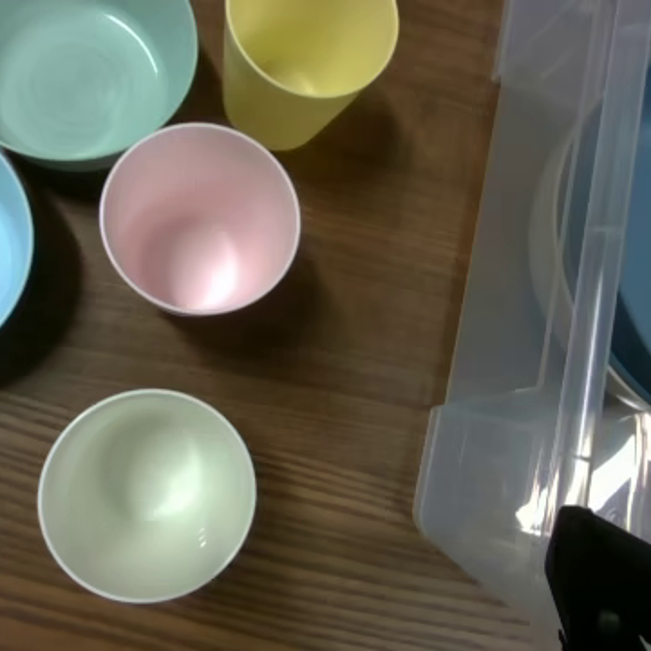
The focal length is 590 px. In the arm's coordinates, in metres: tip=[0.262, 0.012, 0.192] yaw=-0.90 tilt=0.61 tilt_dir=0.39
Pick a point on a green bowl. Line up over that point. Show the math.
Green bowl: at (62, 73)
Going straight down, the gripper lands at: (192, 448)
Offset right in the image ≈ -0.072 m
Offset up in the image ≈ 0.191 m
Image right, in the arm's axes = (cos(yaw), sin(yaw)) = (cos(-0.90), sin(-0.90)) = (0.622, -0.783)
Image up, in the arm's axes = (-sin(yaw), cos(yaw)) = (0.783, 0.622)
Move = offset right * image right + offset up * image up = -0.072 * (0.622, -0.783) + 0.191 * (0.783, 0.622) = (0.105, 0.175) m
New position = tip + move = (0.262, 0.012) + (0.105, 0.175) = (0.367, 0.187) m
Distance to move = sqrt(0.105^2 + 0.175^2) = 0.204 m
Lined up to begin with (within 0.02 m)? 0.204 >= 0.02, so no
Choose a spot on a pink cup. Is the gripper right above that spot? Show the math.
Pink cup: at (199, 199)
Going straight down, the gripper lands at: (192, 448)
Offset right in the image ≈ 0.000 m
Offset up in the image ≈ 0.120 m
Image right, in the arm's axes = (cos(yaw), sin(yaw)) = (cos(-0.90), sin(-0.90)) = (0.622, -0.783)
Image up, in the arm's axes = (-sin(yaw), cos(yaw)) = (0.783, 0.622)
Move = offset right * image right + offset up * image up = 0.000 * (0.622, -0.783) + 0.120 * (0.783, 0.622) = (0.094, 0.075) m
New position = tip + move = (0.262, 0.012) + (0.094, 0.075) = (0.356, 0.087) m
Distance to move = sqrt(0.094^2 + 0.075^2) = 0.120 m
Lined up (within 0.02 m)? 0.120 >= 0.02, so no
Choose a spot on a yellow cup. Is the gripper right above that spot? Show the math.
Yellow cup: at (308, 46)
Going straight down, the gripper lands at: (192, 448)
Offset right in the image ≈ 0.055 m
Offset up in the image ≈ 0.211 m
Image right, in the arm's axes = (cos(yaw), sin(yaw)) = (cos(-0.90), sin(-0.90)) = (0.622, -0.783)
Image up, in the arm's axes = (-sin(yaw), cos(yaw)) = (0.783, 0.622)
Move = offset right * image right + offset up * image up = 0.055 * (0.622, -0.783) + 0.211 * (0.783, 0.622) = (0.199, 0.088) m
New position = tip + move = (0.262, 0.012) + (0.199, 0.088) = (0.461, 0.100) m
Distance to move = sqrt(0.199^2 + 0.088^2) = 0.218 m
Lined up (within 0.02 m)? 0.218 >= 0.02, so no
